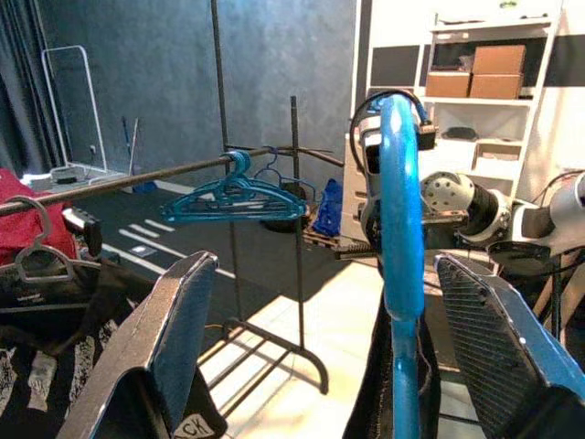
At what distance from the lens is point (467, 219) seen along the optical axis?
34.3cm

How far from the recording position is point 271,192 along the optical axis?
0.860 m

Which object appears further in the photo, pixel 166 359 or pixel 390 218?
pixel 390 218

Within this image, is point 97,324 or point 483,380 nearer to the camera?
point 483,380

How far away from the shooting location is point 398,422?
0.363 feet

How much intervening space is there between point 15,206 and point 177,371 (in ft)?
1.841

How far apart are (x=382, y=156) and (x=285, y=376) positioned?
4.239 feet

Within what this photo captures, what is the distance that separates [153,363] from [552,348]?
7.3 centimetres

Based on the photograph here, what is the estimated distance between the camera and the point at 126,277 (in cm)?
57.0

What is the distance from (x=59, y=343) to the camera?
0.563 metres

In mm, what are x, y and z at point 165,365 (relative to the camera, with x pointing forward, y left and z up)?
(70, 25, -29)

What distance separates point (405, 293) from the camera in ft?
0.358

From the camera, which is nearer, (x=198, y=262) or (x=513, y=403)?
(x=513, y=403)

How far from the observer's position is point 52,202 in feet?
1.772

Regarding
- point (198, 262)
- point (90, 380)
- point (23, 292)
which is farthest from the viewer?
point (23, 292)

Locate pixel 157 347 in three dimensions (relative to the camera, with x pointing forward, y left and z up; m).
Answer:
(0.069, 0.026, -0.025)

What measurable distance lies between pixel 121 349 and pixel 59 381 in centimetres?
65.1

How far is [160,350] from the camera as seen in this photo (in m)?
0.069

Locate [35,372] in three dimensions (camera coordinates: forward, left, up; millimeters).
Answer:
(560, 398, -241)

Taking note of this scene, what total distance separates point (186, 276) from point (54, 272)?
0.574 m

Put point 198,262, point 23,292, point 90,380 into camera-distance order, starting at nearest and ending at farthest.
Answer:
point 90,380 < point 198,262 < point 23,292

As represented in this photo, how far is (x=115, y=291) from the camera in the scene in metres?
0.562
